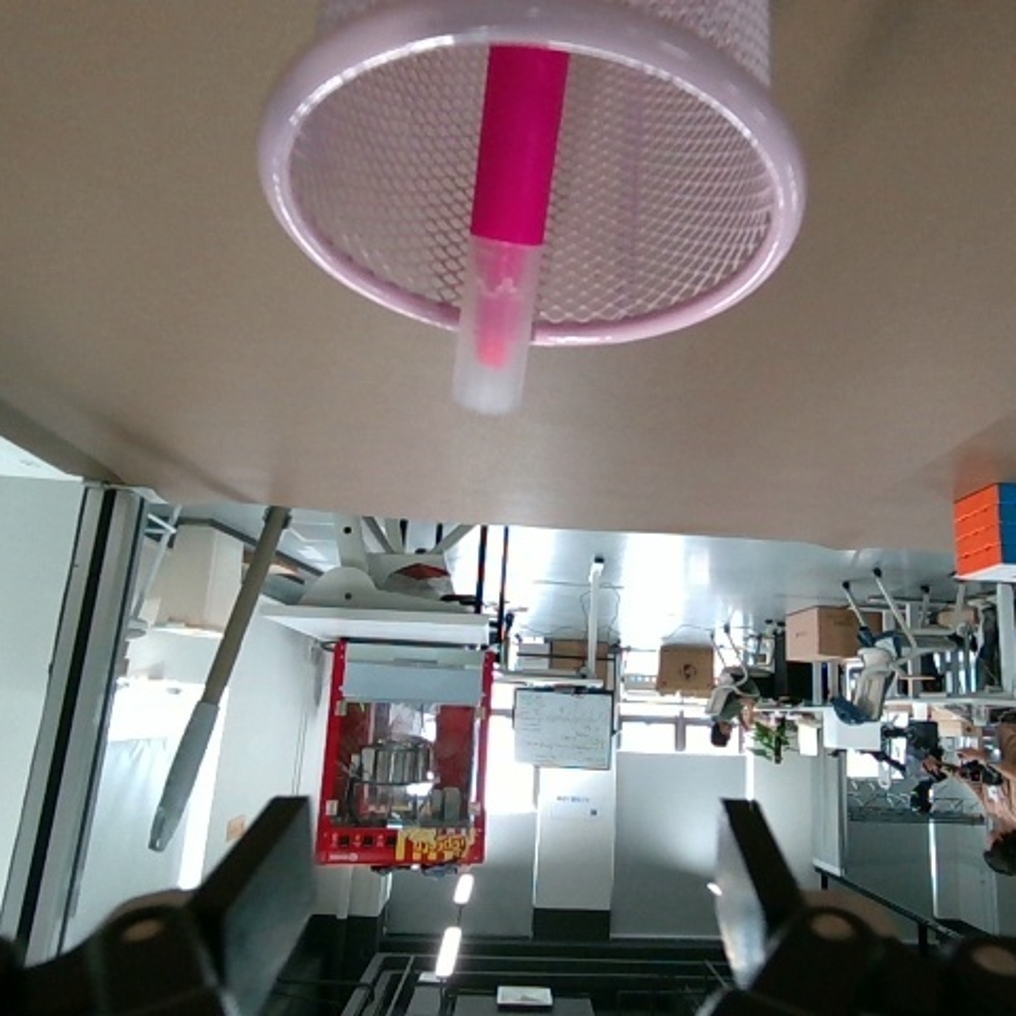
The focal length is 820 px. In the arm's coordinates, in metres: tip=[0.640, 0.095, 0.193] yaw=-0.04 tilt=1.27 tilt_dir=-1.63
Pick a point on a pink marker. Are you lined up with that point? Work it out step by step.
Pink marker: pixel (504, 200)
Where the gripper would land, going straight down: (566, 12)
Error right in the image ≈ -0.007 m
Error up in the image ≈ 0.040 m (measured parallel to the ground, though from here the point appears below the landing spot)
Image right, in the arm's axes = (cos(yaw), sin(yaw)) = (cos(-0.04), sin(-0.04)) = (0.999, -0.040)
Image up, in the arm's axes = (-sin(yaw), cos(yaw)) = (0.040, 0.999)
Move = error right × image right + error up × image up = -0.007 × (0.999, -0.040) + 0.040 × (0.040, 0.999) = (-0.005, 0.040) m
Goal = tip + move = (0.640, 0.095) + (-0.005, 0.040) = (0.635, 0.135) m
Distance to move = √((-0.005)² + 0.040²) = 0.040 m
Lined up (within 0.02 m)? 0.040 ≥ 0.02, so no
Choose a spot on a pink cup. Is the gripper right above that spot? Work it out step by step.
Pink cup: pixel (343, 233)
Where the gripper would land, going straight down: (566, 12)
Error right in the image ≈ -0.036 m
Error up in the image ≈ 0.040 m (measured parallel to the ground, though from here the point appears below the landing spot)
Image right, in the arm's axes = (cos(yaw), sin(yaw)) = (cos(-0.04), sin(-0.04)) = (0.999, -0.040)
Image up, in the arm's axes = (-sin(yaw), cos(yaw)) = (0.040, 0.999)
Move = error right × image right + error up × image up = -0.036 × (0.999, -0.040) + 0.040 × (0.040, 0.999) = (-0.034, 0.041) m
Goal = tip + move = (0.640, 0.095) + (-0.034, 0.041) = (0.606, 0.136) m
Distance to move = √((-0.034)² + 0.041²) = 0.053 m
Lined up (within 0.02 m)? 0.053 ≥ 0.02, so no
